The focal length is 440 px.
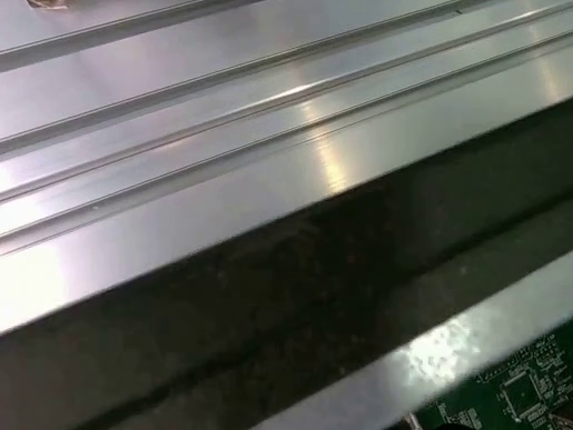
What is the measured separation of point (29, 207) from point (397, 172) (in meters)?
0.173

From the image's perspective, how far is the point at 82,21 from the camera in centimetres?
21.4

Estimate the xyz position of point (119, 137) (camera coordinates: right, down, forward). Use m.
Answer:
(-0.077, -0.036, 0.208)

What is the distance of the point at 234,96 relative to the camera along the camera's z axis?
220mm

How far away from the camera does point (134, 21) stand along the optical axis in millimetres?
218

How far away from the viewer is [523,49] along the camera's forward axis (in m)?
0.252

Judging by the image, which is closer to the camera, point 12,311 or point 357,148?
point 12,311

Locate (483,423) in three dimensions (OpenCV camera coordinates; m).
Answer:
(0.085, 0.091, 0.184)

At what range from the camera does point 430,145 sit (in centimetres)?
23.1

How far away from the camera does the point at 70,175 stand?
0.664ft

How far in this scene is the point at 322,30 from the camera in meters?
0.233

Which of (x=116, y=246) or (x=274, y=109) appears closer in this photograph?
(x=116, y=246)

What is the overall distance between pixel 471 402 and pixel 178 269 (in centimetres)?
14.1

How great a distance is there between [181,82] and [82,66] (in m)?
0.045

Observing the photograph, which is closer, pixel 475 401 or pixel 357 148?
pixel 475 401

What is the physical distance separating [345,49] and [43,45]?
0.147m

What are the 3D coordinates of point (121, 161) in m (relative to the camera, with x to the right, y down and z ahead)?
(-0.076, -0.025, 0.207)

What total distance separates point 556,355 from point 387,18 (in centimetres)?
19.4

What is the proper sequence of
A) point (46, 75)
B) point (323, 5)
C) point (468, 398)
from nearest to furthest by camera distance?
1. point (468, 398)
2. point (46, 75)
3. point (323, 5)

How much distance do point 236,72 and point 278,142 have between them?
4.1 cm

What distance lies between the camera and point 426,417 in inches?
7.14

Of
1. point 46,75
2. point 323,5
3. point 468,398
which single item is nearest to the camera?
point 468,398

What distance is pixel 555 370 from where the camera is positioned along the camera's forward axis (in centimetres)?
19.4
